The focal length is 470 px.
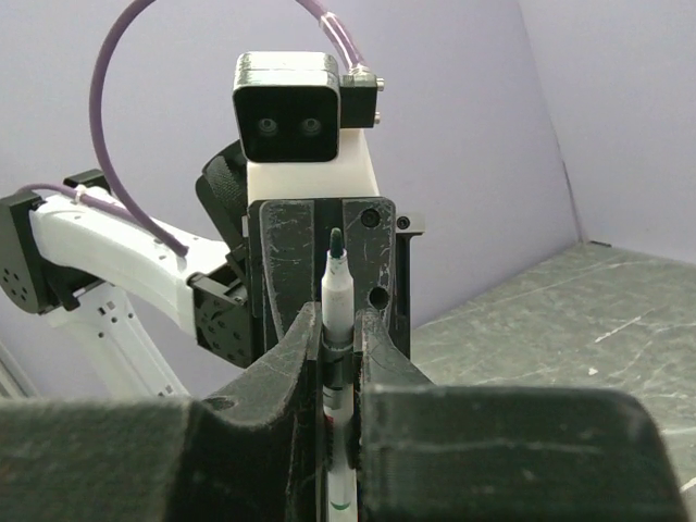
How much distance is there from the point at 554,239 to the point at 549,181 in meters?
0.121

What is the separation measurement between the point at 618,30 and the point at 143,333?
0.762 m

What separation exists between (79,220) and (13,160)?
16.30 inches

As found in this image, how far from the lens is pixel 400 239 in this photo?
0.212 meters

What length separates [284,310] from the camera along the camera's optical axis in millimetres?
181

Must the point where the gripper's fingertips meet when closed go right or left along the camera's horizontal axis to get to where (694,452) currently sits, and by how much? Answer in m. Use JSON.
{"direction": "right", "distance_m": 0.333}

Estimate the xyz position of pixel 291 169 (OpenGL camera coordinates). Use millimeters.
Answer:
(-25, 41, -211)

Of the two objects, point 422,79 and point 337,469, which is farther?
point 422,79

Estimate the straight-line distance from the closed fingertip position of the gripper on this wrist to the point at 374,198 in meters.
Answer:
0.063

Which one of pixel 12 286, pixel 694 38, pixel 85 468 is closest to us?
pixel 85 468

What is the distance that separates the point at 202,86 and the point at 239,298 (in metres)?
0.531

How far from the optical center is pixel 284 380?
89 mm

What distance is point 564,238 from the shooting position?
960mm

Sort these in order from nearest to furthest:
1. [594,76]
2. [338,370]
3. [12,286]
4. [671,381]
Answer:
[338,370]
[12,286]
[671,381]
[594,76]

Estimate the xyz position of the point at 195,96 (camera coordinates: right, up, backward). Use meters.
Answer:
(-0.233, 0.252, -0.727)

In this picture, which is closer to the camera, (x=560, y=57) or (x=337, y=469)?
(x=337, y=469)

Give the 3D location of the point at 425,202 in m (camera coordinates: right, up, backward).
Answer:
(0.143, 0.107, -0.860)

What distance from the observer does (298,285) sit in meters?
0.183

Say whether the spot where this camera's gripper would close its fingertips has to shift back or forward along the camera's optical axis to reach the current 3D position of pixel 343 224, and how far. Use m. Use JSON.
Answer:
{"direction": "forward", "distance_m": 0.042}

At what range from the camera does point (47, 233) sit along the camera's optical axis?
15.60 inches

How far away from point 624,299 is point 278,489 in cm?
77.0

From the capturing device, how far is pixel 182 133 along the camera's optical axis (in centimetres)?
73.1

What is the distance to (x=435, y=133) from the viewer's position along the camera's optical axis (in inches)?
33.07

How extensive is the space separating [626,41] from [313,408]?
788mm

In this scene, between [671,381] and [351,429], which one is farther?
[671,381]

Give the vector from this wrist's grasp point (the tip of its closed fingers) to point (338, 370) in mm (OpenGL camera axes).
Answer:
(-2, -11, 24)

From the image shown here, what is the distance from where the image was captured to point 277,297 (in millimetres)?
182
